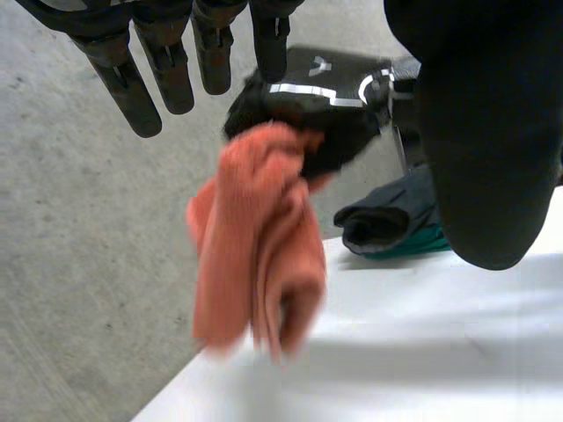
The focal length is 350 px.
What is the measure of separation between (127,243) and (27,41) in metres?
0.380

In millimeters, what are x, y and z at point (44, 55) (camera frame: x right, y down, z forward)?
(-415, -276, 597)

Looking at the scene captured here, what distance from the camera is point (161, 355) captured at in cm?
63.1

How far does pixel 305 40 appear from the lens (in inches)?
48.99

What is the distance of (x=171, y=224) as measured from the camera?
70.6cm

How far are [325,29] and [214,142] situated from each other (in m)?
0.852

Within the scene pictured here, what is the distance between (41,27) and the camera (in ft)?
1.987

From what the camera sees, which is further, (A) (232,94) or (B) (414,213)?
(A) (232,94)

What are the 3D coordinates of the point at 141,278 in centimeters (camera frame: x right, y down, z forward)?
(-26.1, 11.9, 63.6)

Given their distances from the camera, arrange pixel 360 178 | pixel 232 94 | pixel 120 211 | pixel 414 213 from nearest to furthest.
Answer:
pixel 414 213, pixel 120 211, pixel 232 94, pixel 360 178

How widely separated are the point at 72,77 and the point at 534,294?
2.604ft

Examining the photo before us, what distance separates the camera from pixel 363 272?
0.657 metres

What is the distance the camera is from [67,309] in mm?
539

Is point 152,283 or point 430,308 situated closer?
point 430,308

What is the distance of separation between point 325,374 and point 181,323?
1.122 feet

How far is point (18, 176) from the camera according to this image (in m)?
0.531

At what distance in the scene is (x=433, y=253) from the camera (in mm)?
601

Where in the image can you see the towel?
[259, 264]
